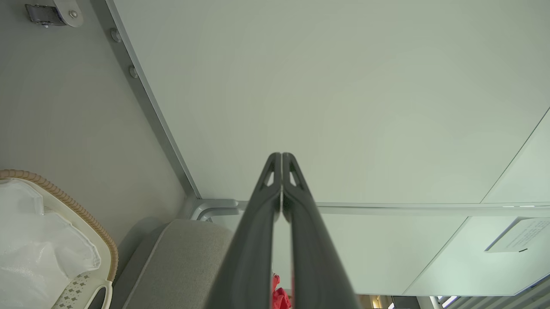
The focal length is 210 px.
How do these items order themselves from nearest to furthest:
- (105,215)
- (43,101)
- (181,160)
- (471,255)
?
1. (43,101)
2. (105,215)
3. (181,160)
4. (471,255)

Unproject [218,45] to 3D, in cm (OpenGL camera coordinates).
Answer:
(-14.3, 25.5, -52.2)

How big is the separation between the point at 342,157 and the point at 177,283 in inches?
23.37

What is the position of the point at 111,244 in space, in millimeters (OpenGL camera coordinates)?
(-318, -191, -391)

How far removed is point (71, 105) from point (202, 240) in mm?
463

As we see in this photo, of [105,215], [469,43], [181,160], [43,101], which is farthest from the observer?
[181,160]

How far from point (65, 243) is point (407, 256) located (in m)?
1.336

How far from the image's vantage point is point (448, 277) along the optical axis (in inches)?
45.96

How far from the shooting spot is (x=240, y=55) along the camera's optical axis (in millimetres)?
532

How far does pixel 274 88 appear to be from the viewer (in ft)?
1.907

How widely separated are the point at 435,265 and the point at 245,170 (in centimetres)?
115.5

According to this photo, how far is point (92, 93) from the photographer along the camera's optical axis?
0.510m

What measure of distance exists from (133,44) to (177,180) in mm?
542

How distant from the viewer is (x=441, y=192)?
2.490 feet

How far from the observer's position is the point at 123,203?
1.978ft

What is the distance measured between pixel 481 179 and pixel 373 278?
91.0 centimetres

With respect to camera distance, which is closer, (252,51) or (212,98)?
(252,51)

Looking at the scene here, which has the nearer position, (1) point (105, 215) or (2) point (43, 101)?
(2) point (43, 101)

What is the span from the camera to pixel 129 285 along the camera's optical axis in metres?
0.498

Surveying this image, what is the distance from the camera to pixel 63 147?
0.441 metres

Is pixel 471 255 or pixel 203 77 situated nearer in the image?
pixel 203 77

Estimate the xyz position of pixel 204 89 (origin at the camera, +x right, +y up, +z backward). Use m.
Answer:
(-0.203, 0.164, -0.600)

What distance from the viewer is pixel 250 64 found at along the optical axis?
54.6cm
